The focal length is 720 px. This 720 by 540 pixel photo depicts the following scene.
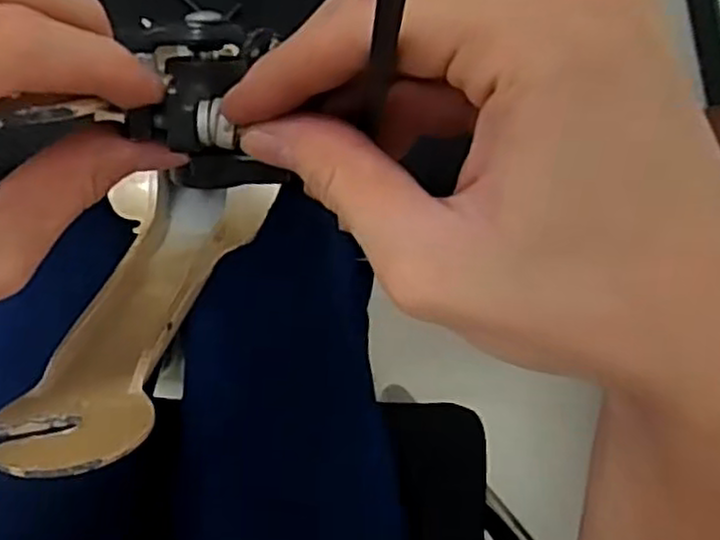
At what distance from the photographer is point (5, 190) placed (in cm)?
17.0

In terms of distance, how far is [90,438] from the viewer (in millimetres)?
197

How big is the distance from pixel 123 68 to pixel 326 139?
51 millimetres

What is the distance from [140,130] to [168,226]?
0.592 ft

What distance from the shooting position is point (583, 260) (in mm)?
147

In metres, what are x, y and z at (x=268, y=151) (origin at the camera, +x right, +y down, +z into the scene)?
(-0.024, -0.030, 0.184)

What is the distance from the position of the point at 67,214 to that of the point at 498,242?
0.108 metres

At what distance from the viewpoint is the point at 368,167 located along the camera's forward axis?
0.172 metres

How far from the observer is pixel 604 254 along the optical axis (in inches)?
5.76

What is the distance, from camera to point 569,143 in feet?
0.451

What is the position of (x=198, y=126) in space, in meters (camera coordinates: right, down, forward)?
(-0.043, -0.037, 0.187)

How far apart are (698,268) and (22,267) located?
0.153m

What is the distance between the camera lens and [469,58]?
139 mm

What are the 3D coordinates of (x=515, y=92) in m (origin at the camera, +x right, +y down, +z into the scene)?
(0.028, -0.032, 0.138)

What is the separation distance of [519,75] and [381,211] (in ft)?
0.152

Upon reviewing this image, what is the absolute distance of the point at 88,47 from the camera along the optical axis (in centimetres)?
16.0

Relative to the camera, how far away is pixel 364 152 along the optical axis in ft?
0.567
